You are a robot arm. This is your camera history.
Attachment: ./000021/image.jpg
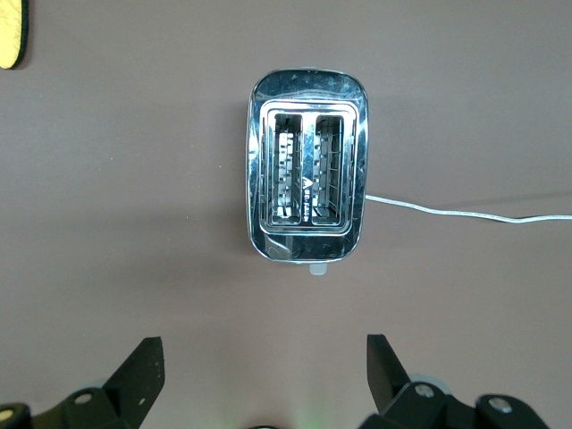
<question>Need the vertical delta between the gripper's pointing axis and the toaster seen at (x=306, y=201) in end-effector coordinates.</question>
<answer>Up by 4.5 centimetres.</answer>
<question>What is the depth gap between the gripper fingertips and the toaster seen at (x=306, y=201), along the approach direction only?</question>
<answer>29.2 centimetres.</answer>
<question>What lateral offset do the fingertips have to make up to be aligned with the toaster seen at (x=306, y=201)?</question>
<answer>Right by 3.8 centimetres.</answer>
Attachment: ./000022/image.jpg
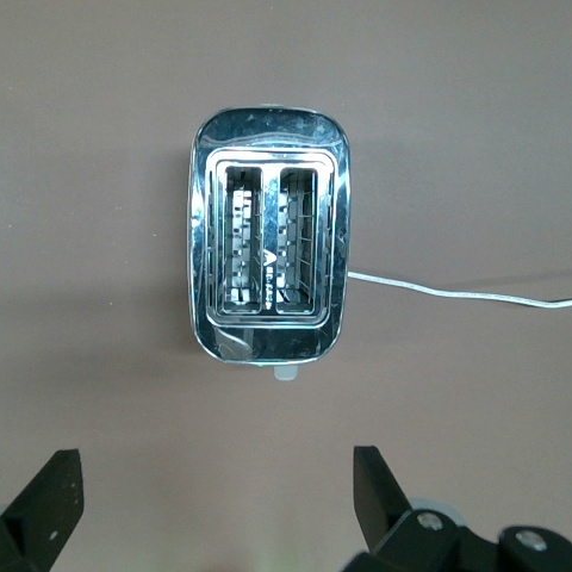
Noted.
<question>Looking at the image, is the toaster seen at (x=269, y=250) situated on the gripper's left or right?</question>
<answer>Right.</answer>
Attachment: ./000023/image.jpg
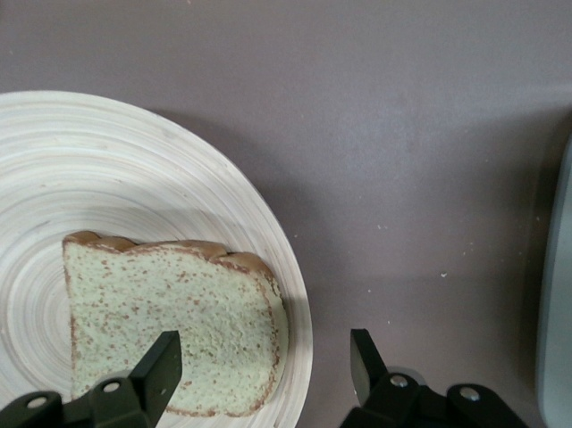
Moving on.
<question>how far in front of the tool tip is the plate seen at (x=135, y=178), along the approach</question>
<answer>6.3 centimetres.</answer>
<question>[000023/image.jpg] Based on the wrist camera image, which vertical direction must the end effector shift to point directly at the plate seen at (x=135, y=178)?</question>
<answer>Up.</answer>
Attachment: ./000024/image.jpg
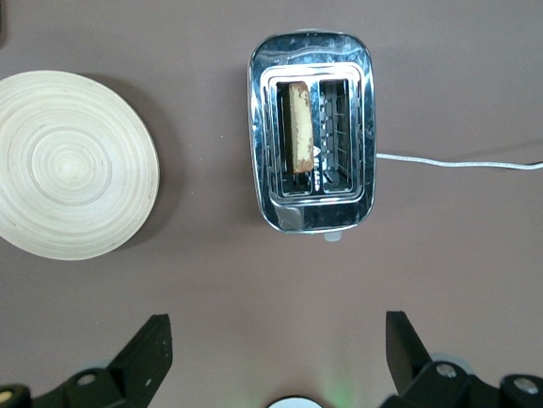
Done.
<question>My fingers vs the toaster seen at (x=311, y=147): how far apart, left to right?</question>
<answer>Right by 2.2 centimetres.</answer>
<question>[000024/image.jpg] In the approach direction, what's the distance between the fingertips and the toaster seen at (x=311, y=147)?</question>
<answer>25.2 centimetres.</answer>
